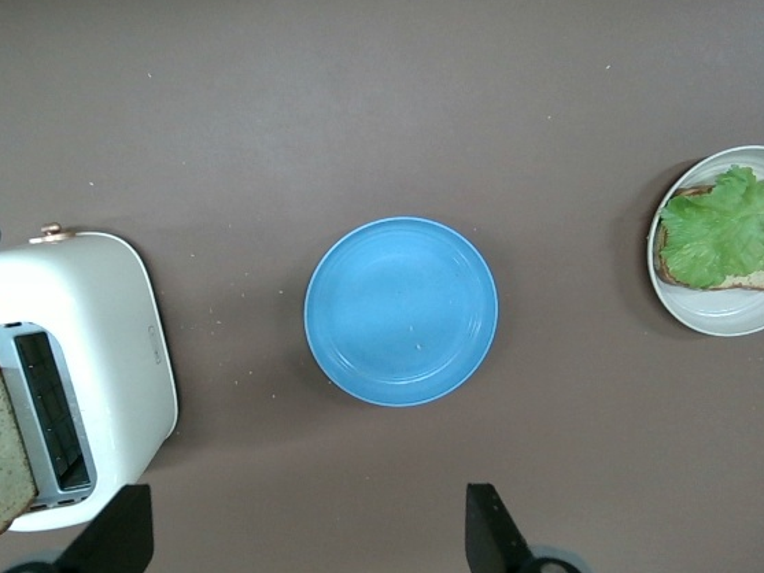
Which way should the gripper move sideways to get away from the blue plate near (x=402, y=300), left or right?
left
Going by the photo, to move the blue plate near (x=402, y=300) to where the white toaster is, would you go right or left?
left
